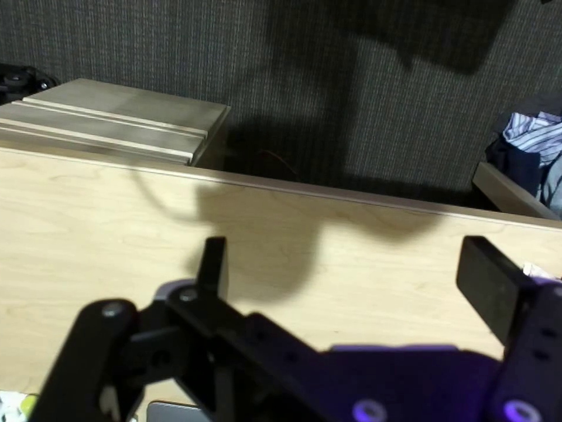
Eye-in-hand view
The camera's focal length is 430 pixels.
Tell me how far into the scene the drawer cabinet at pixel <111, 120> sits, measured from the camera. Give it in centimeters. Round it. 80 centimeters.
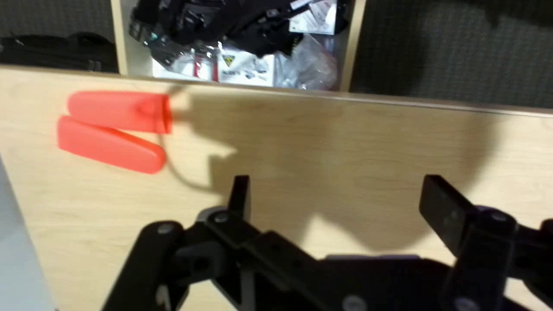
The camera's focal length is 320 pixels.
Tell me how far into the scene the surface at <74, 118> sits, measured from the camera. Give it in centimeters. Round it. 34 centimeters.
